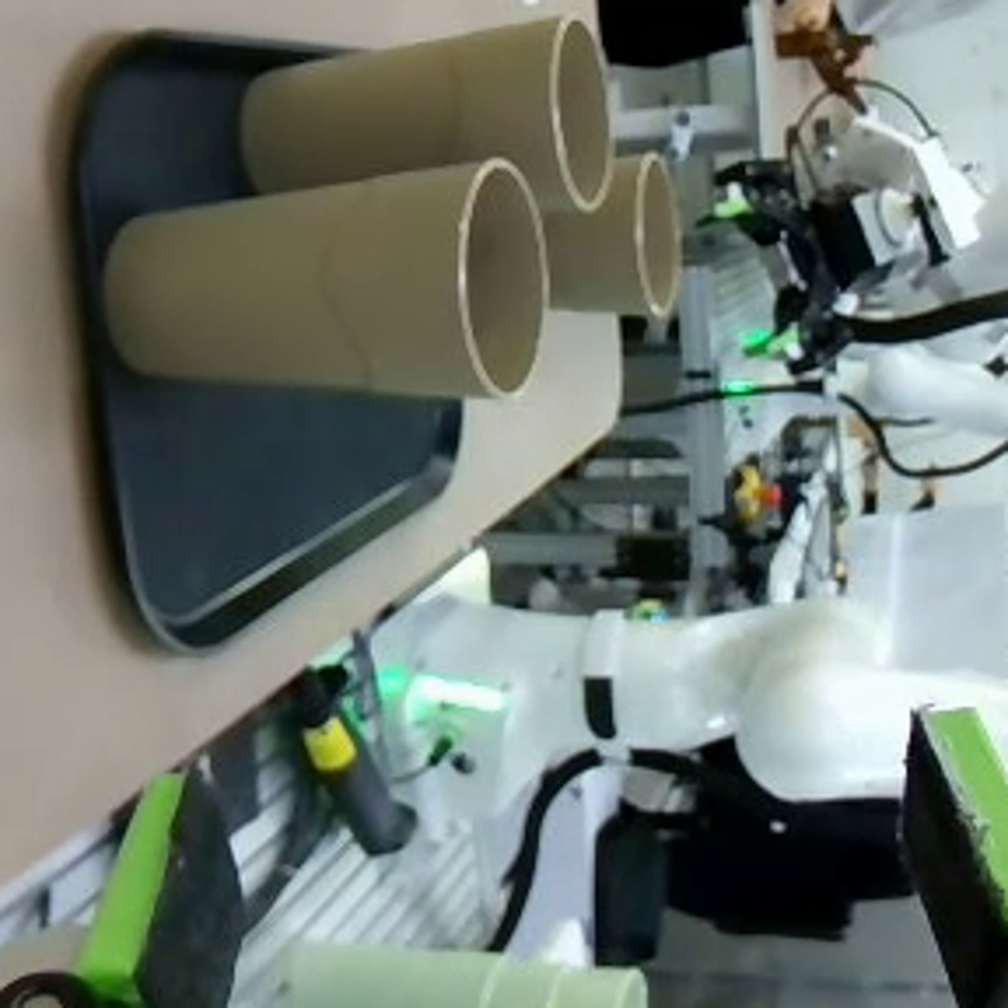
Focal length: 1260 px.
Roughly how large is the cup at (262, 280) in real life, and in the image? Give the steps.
True size ≈ 17.3 cm
Opposite edges: (103, 280), (544, 280)
Size in the image = 544 - 103 = 441 px
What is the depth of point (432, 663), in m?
1.04
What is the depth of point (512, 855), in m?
1.30
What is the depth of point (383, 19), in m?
0.73
